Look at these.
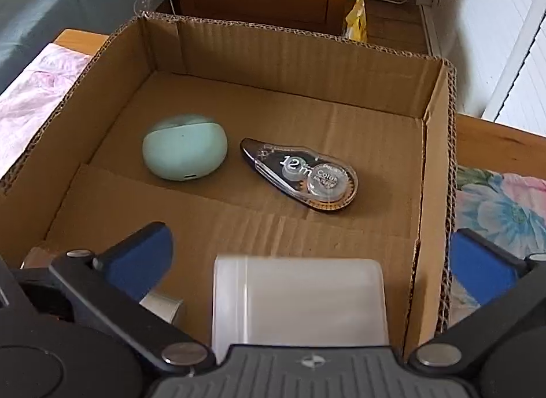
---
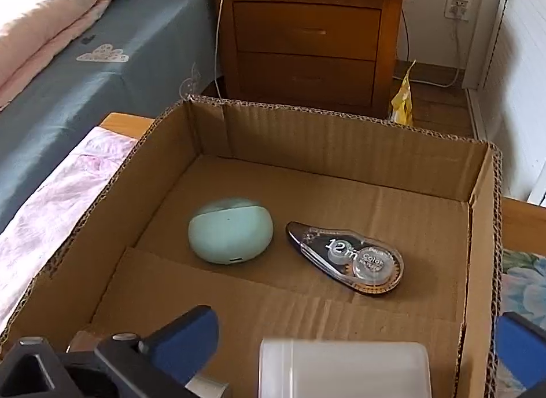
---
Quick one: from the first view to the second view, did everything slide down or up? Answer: down
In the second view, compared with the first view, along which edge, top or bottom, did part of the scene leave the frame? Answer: bottom
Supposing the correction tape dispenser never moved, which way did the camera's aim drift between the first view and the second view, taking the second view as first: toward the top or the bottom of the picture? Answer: the bottom
